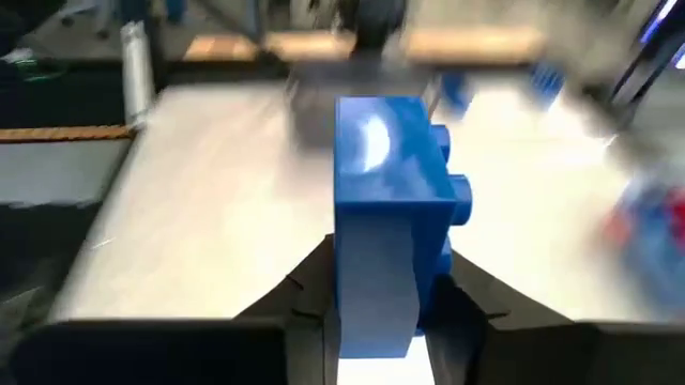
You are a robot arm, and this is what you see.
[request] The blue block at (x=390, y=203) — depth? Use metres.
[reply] 0.063 m
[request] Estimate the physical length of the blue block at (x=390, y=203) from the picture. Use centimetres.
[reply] 7.1 cm
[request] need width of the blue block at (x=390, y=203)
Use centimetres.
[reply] 2.2 cm
